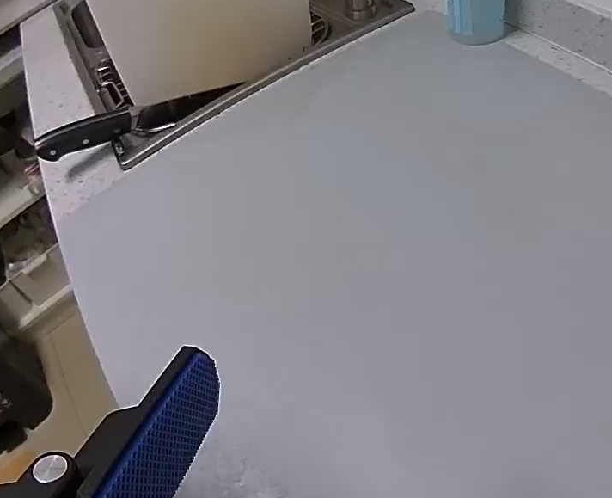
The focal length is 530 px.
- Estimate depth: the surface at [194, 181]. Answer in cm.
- 49.0 centimetres.
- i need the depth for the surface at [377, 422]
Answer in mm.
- Roughly 310 millimetres.
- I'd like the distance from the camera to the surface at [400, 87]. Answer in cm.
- Approximately 50.8 centimetres.
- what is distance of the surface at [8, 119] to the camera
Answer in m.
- About 1.332 metres from the camera.
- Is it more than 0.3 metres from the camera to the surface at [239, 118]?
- Yes.
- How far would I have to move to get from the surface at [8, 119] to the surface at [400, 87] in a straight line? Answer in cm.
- ~129.3 centimetres
